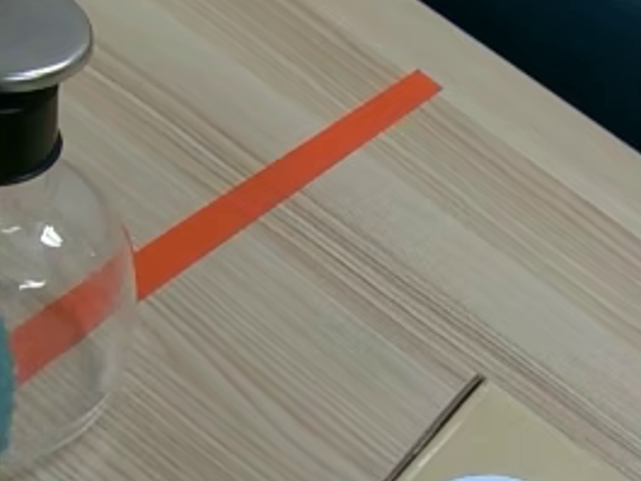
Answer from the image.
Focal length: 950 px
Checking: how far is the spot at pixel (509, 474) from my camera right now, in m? It's about 0.259 metres away.
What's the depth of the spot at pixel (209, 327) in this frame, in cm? Depth: 40.5 centimetres.
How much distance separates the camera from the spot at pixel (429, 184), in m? I'd say 0.499 metres.
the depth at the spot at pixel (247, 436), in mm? Looks like 373 millimetres.
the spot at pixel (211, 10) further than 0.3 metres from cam Yep.
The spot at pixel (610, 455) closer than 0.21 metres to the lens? Nope.
